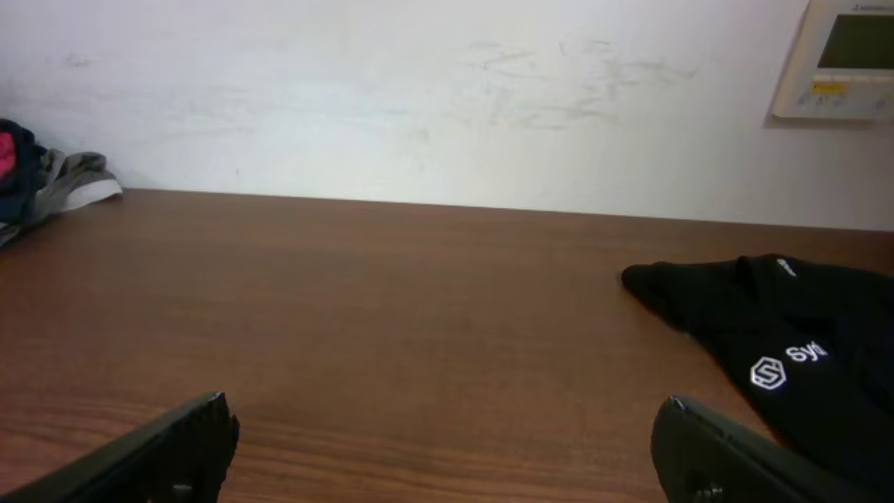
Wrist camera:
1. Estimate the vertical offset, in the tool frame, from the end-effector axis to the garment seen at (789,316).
13.8 cm down
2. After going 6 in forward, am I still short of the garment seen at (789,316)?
Yes
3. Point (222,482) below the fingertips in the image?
Yes
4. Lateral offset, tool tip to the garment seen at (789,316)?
29.2 cm to the right
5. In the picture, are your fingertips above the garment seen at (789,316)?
No
